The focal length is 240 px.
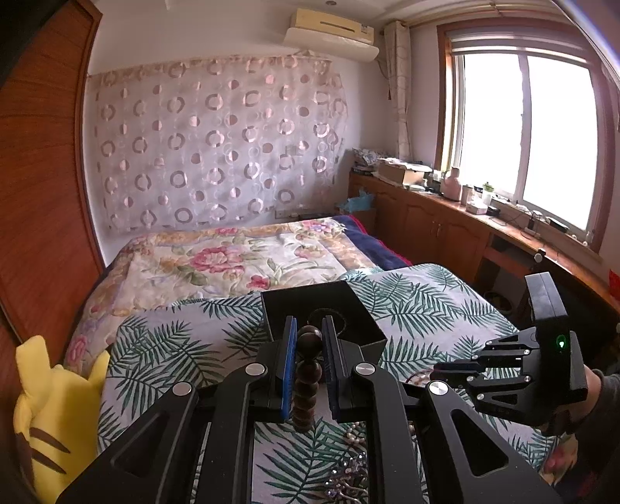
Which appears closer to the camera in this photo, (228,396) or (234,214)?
(228,396)

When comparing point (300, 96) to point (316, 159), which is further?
point (316, 159)

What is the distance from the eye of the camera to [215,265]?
1023 mm

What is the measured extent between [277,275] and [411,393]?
926mm

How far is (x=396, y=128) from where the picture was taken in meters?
1.869

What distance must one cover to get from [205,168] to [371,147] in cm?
162.1

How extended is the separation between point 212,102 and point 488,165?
2259 mm

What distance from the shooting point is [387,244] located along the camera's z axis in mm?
1924

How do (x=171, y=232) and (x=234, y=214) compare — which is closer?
(x=171, y=232)

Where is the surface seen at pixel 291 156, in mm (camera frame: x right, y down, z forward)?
(-166, -955, 1959)

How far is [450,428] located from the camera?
46mm

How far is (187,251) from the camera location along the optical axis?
3.709 ft

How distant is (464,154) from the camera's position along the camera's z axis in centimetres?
157.8

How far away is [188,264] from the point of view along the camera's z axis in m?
1.008

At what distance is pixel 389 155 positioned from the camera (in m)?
2.033

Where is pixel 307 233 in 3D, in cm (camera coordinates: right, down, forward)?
(-1.2, -17.6, 138.1)

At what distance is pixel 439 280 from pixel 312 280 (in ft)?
1.847
